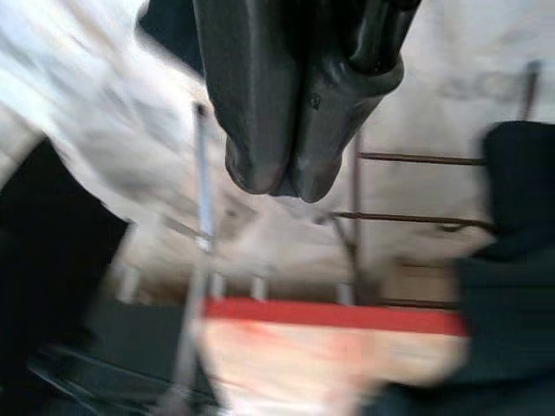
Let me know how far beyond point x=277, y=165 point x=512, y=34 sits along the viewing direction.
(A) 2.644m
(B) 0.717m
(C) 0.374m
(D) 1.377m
B
